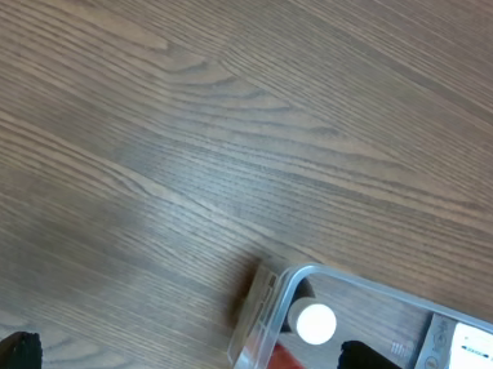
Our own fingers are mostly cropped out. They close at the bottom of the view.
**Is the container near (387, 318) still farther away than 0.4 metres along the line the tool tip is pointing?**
no

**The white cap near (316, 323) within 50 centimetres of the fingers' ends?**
yes

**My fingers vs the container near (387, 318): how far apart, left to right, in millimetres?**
208 millimetres to the right.

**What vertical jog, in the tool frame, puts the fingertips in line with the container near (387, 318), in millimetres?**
222 millimetres down.

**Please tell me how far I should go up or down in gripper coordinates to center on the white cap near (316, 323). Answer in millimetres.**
132 millimetres down.

